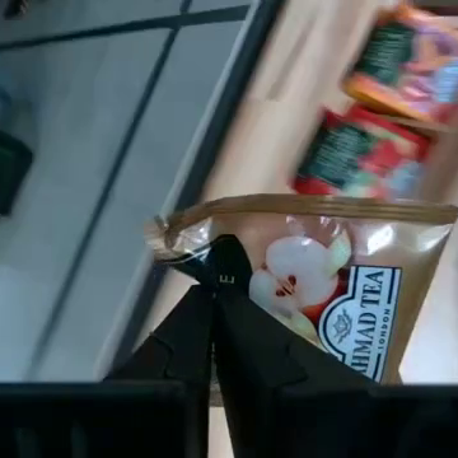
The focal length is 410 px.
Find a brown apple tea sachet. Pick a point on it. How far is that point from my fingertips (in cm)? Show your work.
Where the fingertips would meet: at (214, 305), depth: about 11.0 cm
Brown apple tea sachet: at (328, 258), depth: about 10.0 cm
Forward = object depth - fingertip depth = 10.0 - 11.0 = -1.0 cm
Right of the fingertips: about 2.7 cm
Down from the fingertips: about -1.3 cm
Straight-line distance = sqrt(forward^2 + right^2 + down^2) = sqrt((-1.0)^2 + 2.7^2 + (-1.3)^2) = 3.2 cm
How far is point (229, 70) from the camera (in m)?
0.454
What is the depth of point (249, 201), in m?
0.096
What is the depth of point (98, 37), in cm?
250.4
